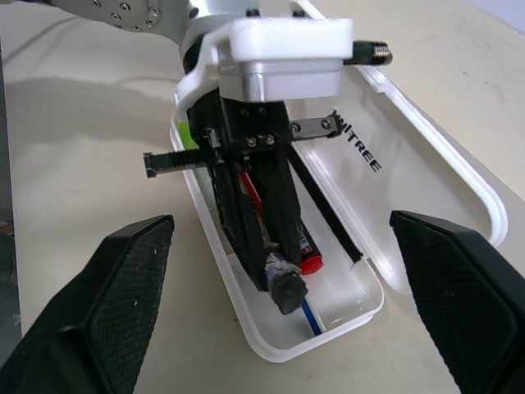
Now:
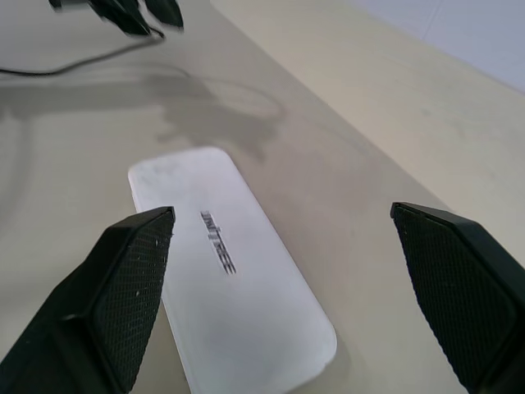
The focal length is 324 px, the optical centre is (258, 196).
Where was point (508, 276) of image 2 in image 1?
on the gripper
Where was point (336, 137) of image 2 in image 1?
hidden
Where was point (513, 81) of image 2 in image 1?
out of view
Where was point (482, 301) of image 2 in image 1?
on the gripper
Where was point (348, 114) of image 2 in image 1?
hidden
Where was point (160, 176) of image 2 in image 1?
hidden
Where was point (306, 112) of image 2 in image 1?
hidden
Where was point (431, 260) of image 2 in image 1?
on the gripper
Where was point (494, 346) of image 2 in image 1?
on the gripper
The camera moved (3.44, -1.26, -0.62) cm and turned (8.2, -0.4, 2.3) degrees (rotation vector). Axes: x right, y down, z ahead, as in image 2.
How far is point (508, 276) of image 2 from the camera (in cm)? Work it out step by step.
In image 1: it moves with the camera, so can't triangulate
Depth by eye ~ 6.1 cm
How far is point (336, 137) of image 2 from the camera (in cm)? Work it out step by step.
In image 1: hidden, so can't triangulate
Depth by eye ~ 33.5 cm
